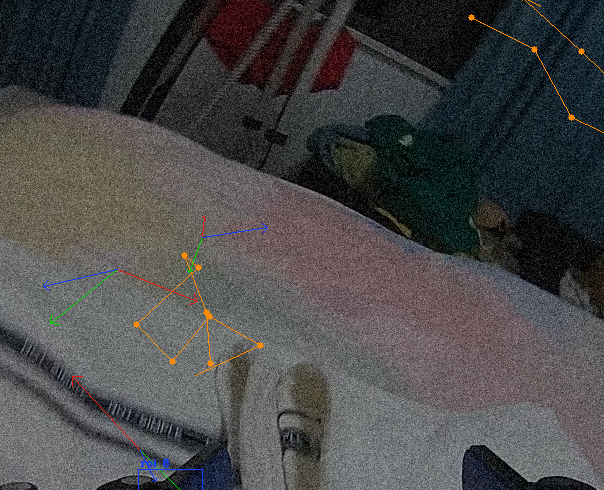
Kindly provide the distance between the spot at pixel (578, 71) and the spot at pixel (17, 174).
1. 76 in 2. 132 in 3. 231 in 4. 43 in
1
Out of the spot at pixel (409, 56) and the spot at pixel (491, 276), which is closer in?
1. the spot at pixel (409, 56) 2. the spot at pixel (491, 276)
2
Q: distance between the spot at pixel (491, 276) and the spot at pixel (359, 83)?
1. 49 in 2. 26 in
1
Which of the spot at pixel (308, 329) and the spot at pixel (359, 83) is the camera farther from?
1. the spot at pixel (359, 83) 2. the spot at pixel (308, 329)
1
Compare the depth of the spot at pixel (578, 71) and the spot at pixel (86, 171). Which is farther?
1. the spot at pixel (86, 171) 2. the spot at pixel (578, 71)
2
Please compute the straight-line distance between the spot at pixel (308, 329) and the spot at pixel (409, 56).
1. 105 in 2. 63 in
2
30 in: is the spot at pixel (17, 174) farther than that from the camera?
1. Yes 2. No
2
